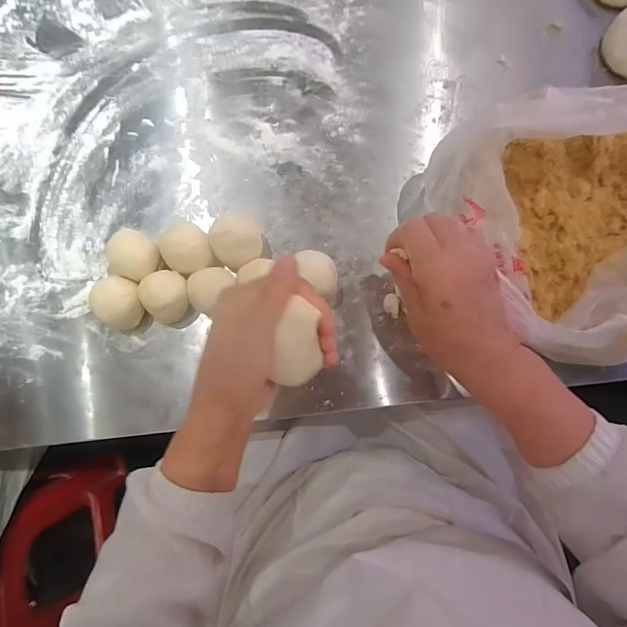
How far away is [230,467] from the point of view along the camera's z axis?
30.4cm

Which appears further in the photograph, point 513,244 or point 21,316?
point 21,316

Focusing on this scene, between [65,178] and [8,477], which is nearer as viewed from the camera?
[65,178]

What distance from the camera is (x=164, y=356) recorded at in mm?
443

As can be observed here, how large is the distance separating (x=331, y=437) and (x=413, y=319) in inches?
10.61

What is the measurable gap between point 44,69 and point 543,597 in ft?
2.326

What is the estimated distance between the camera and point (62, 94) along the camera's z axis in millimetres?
485

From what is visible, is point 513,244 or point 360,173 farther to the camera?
point 360,173

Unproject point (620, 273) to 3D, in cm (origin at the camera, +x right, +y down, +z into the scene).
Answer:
(27.7, -3.4, 38.6)

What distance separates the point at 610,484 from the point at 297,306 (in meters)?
0.245

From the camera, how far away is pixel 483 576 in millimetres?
282

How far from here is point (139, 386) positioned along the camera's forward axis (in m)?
0.435

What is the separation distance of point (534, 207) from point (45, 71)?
57.0 centimetres

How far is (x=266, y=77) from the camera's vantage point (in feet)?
1.582

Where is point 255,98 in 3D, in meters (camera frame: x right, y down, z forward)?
(-0.067, -0.240, 0.478)

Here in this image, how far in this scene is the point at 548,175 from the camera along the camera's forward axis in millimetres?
432

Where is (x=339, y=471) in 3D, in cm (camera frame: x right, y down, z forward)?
(2.8, 18.2, 45.6)

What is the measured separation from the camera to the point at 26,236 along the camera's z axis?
1.527 feet

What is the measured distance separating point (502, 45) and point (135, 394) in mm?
561

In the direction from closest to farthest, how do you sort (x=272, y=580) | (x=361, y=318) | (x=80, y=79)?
(x=272, y=580) → (x=361, y=318) → (x=80, y=79)

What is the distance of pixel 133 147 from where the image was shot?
1.552 feet

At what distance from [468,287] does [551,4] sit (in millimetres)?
403

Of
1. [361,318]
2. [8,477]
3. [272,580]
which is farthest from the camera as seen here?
[8,477]
